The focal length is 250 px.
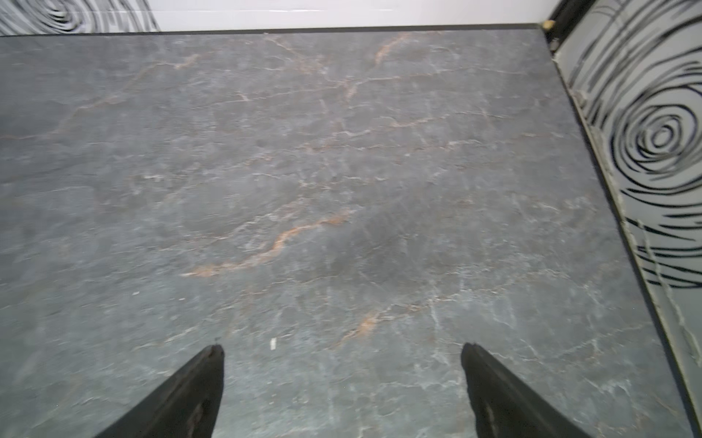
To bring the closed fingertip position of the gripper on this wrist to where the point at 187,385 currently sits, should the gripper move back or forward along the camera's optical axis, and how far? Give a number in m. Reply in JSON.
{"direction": "back", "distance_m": 0.022}

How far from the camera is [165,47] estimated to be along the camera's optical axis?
0.352 meters

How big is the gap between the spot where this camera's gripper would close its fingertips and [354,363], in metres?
0.136

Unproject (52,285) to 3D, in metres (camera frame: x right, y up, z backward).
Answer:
(-0.287, -0.062, -0.242)

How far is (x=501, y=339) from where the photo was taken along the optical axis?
217 millimetres

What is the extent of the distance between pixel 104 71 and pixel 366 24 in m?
0.377

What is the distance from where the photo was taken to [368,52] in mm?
340

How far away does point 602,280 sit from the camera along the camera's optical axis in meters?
0.232

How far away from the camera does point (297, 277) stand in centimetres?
23.9

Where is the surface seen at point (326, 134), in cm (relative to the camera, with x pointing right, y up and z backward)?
(-2.1, 9.4, -29.5)

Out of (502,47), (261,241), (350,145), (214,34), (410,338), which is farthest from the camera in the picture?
(214,34)

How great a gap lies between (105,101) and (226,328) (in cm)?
32.7

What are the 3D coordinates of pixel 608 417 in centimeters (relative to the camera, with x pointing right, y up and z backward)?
(21.2, -14.8, -19.7)

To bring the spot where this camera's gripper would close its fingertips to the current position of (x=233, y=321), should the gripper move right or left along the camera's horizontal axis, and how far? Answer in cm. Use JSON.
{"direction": "left", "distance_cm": 10.3}

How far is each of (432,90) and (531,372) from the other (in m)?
0.298

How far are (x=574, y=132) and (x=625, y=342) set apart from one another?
0.209 meters

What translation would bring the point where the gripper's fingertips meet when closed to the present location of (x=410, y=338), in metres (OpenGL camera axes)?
(0.058, -0.049, -0.124)

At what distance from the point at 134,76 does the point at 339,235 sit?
353mm

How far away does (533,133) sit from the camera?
0.946 feet

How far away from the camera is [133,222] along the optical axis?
0.861 feet

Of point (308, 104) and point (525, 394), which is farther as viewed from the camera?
point (308, 104)

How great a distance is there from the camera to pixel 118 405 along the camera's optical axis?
207mm

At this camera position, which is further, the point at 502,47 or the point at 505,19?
the point at 505,19

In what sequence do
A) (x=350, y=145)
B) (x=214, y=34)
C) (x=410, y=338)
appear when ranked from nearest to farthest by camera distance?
(x=410, y=338)
(x=350, y=145)
(x=214, y=34)

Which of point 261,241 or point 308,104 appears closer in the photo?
point 261,241

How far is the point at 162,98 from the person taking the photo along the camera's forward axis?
0.320 meters
